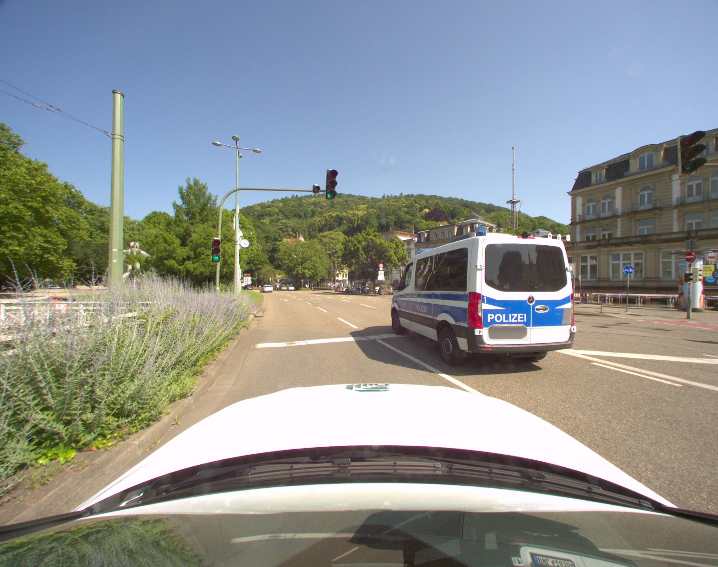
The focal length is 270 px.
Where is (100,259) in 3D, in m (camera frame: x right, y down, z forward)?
(-52.46, -4.44, 53.60)

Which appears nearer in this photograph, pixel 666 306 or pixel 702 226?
pixel 666 306

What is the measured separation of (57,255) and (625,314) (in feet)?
204

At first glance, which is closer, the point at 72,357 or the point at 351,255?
the point at 72,357

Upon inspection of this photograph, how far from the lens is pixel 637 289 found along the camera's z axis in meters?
28.2

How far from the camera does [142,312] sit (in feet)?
8.81

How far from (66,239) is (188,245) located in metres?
28.3

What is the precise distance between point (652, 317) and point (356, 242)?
3024 centimetres

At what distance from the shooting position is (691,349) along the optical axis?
6746 mm

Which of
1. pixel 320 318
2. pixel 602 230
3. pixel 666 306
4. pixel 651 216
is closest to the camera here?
pixel 320 318

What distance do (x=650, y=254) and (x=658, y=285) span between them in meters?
3.16

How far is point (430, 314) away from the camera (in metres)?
5.76

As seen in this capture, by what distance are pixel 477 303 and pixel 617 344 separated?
5.89m

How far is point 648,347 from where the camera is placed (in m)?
6.82

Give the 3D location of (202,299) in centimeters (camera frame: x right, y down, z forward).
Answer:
(-346, 37, 573)

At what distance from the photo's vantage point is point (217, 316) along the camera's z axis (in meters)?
4.96

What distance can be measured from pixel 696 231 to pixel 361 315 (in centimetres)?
3466

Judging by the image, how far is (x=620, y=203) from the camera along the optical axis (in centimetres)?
3465

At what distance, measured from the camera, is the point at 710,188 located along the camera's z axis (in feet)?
93.7

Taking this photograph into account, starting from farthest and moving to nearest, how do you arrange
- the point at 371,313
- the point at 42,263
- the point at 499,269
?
the point at 42,263 > the point at 371,313 > the point at 499,269

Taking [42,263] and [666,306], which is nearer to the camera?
[666,306]

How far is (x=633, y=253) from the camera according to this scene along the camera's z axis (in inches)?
1140

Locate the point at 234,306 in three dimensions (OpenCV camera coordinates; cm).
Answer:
(-321, 61, 666)
